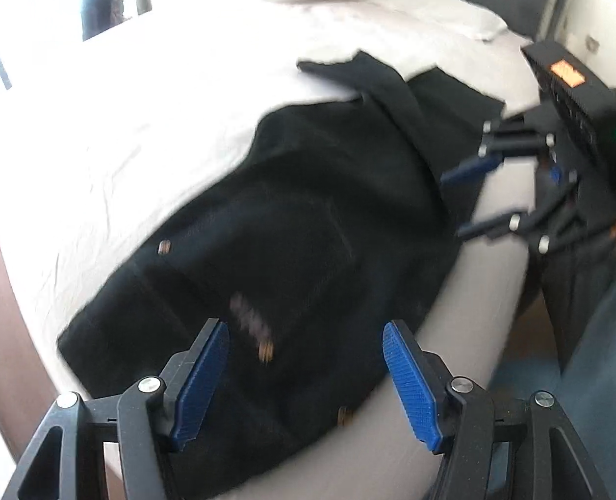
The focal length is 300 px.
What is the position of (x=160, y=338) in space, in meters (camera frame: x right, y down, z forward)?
(-0.096, 0.058, 0.175)

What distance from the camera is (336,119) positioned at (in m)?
0.312

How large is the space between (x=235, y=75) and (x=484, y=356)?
0.490m

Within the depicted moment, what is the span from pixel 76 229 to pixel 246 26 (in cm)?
66.6

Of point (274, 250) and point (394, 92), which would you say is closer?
point (274, 250)

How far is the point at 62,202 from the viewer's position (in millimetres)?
254

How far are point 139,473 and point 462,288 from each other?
240 mm

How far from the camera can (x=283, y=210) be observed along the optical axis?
0.791ft

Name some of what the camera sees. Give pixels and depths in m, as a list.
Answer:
- white bed (117,117): 0.350 m

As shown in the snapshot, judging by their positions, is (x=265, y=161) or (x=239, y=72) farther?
(x=239, y=72)

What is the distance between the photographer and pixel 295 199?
24.8 cm

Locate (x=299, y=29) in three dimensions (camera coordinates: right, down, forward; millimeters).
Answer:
(-19, -528, 587)

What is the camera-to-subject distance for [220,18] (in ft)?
2.262

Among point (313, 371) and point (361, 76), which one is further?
point (361, 76)

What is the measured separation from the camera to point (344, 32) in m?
0.581

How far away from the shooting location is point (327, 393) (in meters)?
0.175

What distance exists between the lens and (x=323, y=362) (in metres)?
0.186

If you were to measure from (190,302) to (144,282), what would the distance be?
3.6 cm
